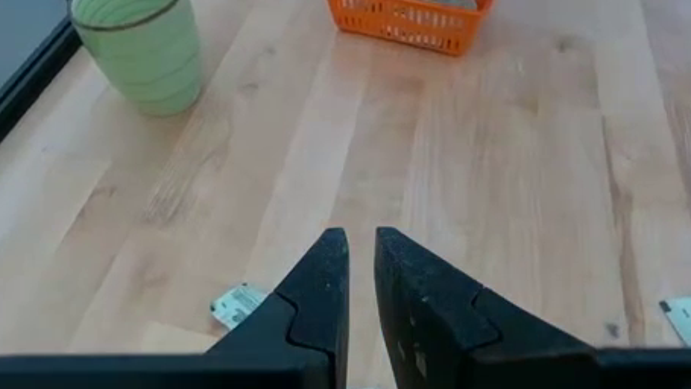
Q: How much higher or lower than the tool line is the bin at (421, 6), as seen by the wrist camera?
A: 3.4 centimeters up
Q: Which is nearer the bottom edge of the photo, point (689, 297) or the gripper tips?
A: point (689, 297)
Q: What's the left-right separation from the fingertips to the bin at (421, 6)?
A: 7.9 centimeters to the right
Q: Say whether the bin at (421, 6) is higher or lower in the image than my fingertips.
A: higher
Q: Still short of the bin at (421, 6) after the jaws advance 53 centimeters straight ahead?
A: no
